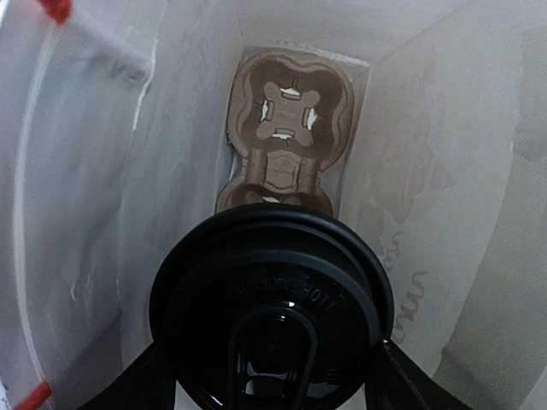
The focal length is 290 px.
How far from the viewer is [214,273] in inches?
3.14

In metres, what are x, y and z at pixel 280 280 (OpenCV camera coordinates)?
(0.004, 0.022, 0.081)

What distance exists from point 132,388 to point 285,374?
0.047 meters

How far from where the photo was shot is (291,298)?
0.267ft

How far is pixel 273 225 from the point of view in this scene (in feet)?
0.296

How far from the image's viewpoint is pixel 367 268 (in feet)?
0.301

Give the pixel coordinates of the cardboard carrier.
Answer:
(286, 120)

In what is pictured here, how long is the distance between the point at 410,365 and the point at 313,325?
0.104ft

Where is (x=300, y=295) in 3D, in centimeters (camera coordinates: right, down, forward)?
(1.0, 2.7, 8.1)

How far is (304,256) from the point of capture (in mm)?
79

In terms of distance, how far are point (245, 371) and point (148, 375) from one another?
0.030 m

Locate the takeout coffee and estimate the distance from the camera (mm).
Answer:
[269, 299], 81 mm

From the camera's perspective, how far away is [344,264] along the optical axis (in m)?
0.083

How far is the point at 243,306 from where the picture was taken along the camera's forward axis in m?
0.082

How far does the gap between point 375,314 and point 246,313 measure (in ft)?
0.127

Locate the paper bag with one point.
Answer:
(444, 171)

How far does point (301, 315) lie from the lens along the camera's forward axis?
79mm
